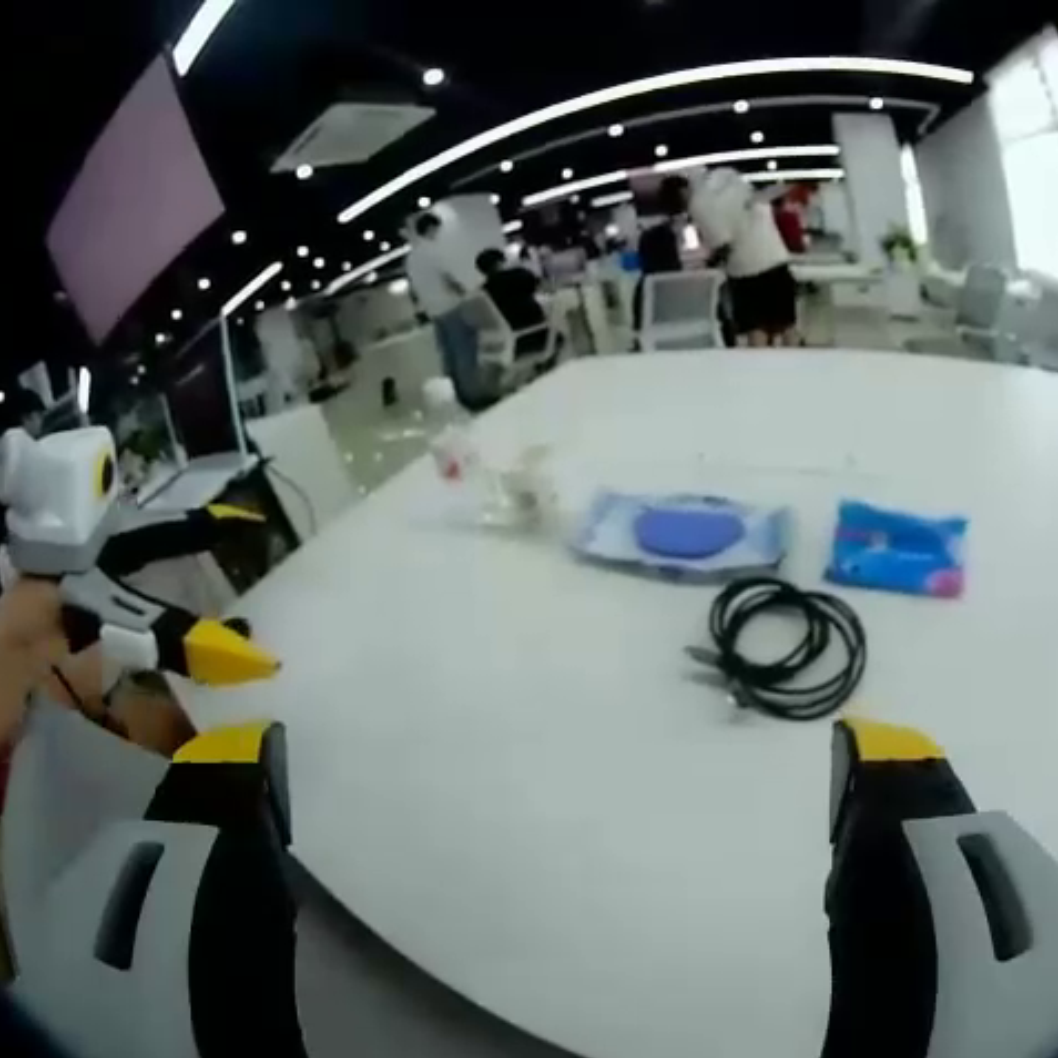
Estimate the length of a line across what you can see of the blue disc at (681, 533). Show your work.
Actual size ≈ 10.5 cm
Endpoints: (634, 531), (743, 536)
Size in the image = √((743 − 634)² + (536 − 531)²) = 109 px
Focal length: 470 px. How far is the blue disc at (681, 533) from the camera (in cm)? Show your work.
Distance from the camera = focal length × actual size ÷ size in the image = 470 × 10.5 ÷ 109 = 45.3 cm
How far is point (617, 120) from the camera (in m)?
3.673
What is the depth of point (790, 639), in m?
0.305
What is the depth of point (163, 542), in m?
0.232
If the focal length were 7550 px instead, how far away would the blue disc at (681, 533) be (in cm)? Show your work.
Distance from the camera = focal length × actual size ÷ size in the image = 7550 × 10.5 ÷ 109 = 727.3 cm
